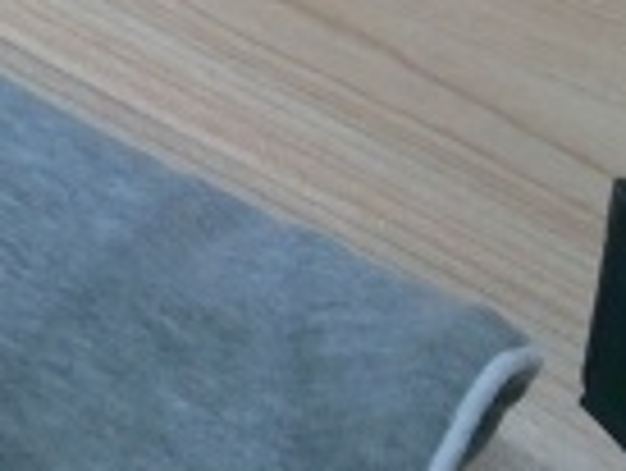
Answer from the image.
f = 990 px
Find the depth of pixel <226, 372>. Use a full sentence.
From the look of it, pixel <226, 372> is 11.8 cm from the camera.
Find the depth of pixel <125, 381>. Use a full sentence.
From the look of it, pixel <125, 381> is 11.3 cm from the camera.
Find the depth of pixel <578, 148>. Use a full sentence.
From the look of it, pixel <578, 148> is 16.7 cm from the camera.
Find the depth of pixel <463, 358>. Use a full sentence.
From the look of it, pixel <463, 358> is 11.2 cm from the camera.
Find the depth of pixel <79, 66>. Use a full sentence.
From the look of it, pixel <79, 66> is 16.6 cm from the camera.
Find the depth of pixel <157, 244>. Use a full sentence.
From the look of it, pixel <157, 244> is 12.3 cm from the camera.
